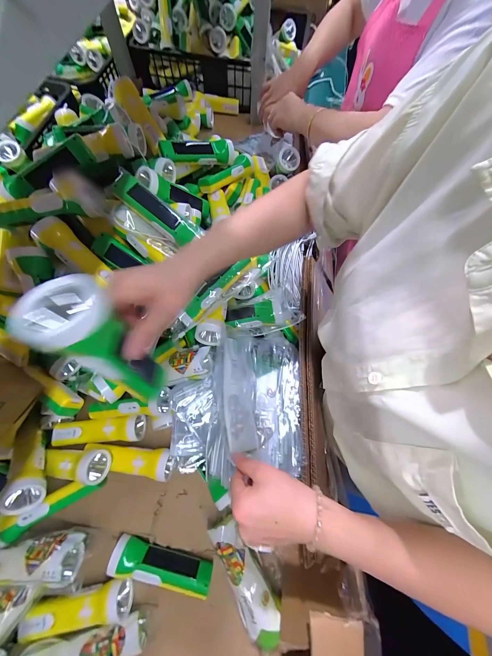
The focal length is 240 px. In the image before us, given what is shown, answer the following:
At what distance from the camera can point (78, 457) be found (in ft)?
1.38

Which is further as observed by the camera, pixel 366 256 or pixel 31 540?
pixel 31 540

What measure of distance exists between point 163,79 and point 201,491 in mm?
1182

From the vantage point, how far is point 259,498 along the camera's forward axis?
0.815 ft

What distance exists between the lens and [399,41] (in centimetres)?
40.6

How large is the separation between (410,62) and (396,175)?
0.45 meters

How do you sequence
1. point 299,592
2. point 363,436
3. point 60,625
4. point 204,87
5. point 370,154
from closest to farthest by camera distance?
point 370,154 < point 363,436 < point 299,592 < point 60,625 < point 204,87

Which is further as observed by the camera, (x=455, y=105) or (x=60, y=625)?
(x=60, y=625)

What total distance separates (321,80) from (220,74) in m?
0.41

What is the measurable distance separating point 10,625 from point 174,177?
2.579 ft

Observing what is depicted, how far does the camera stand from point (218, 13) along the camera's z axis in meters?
0.71

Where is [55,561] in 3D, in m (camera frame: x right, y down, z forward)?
(-0.279, 0.342, 0.352)

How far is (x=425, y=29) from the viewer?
0.39 m

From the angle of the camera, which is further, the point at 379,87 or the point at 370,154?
the point at 379,87

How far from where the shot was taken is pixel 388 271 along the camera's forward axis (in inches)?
8.52

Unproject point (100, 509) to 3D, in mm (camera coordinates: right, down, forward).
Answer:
(-263, 330, 437)

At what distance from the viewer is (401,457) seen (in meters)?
0.21

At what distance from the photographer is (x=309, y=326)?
1.485 feet

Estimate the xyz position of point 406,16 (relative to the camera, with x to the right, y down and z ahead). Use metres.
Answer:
(0.255, -0.496, 0.383)

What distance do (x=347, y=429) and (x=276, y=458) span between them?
0.15 m

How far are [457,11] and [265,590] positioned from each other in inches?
34.24

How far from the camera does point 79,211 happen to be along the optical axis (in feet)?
1.26

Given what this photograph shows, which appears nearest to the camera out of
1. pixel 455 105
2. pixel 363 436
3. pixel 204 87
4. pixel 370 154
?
pixel 455 105
